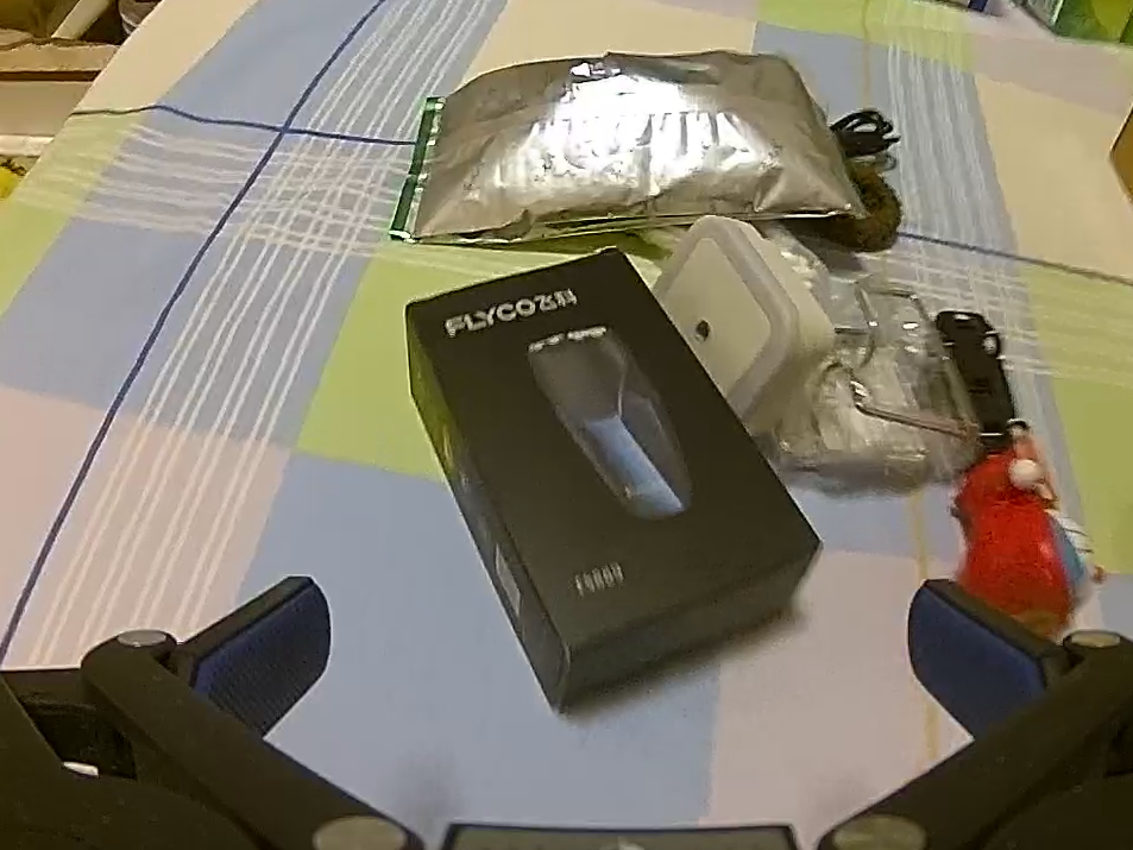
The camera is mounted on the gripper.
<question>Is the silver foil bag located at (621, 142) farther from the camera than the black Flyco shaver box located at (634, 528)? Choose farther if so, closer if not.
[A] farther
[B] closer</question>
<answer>A</answer>
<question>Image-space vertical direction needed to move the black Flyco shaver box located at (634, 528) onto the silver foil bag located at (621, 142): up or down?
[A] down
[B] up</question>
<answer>B</answer>
